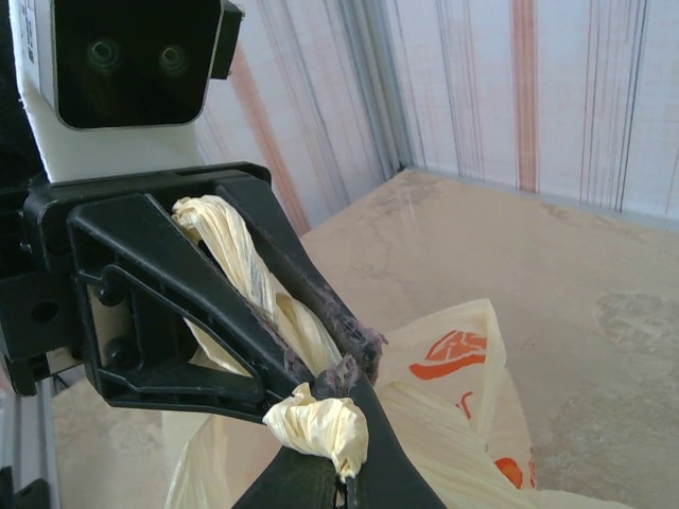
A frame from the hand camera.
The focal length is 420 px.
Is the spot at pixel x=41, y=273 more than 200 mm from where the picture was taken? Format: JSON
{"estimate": false}
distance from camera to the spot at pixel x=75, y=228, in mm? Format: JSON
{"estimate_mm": 111}
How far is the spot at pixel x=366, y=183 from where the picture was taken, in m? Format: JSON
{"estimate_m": 0.884}
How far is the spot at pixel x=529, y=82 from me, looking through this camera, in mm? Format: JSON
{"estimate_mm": 585}
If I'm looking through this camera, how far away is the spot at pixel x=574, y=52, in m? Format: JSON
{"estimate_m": 0.519}
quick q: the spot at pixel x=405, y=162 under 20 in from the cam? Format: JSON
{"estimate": false}
